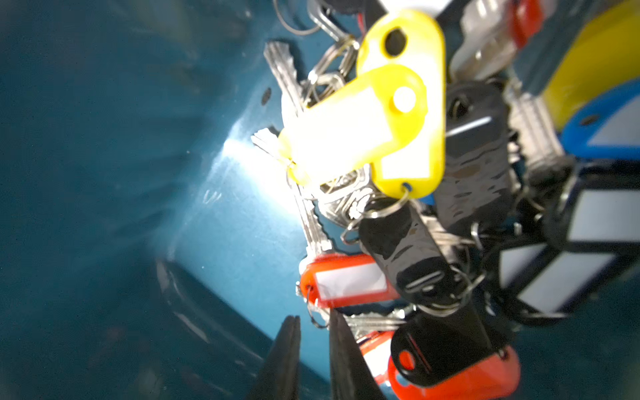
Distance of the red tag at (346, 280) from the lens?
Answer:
0.10 m.
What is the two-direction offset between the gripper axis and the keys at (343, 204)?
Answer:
0.01 m right, 0.05 m up.
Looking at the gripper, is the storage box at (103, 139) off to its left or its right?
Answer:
Left.
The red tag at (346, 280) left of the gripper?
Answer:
No.
